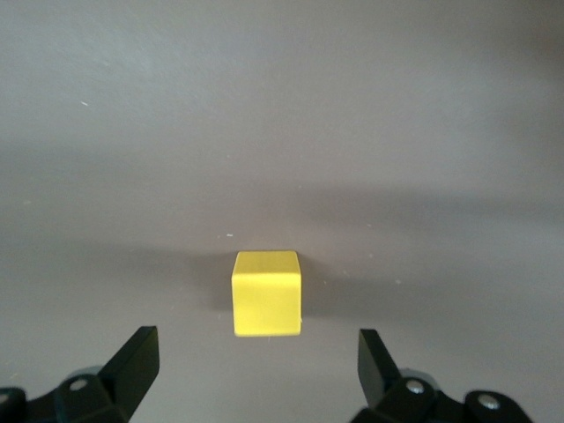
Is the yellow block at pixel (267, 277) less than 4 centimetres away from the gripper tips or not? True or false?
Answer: false
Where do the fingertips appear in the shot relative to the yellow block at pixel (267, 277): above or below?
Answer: below
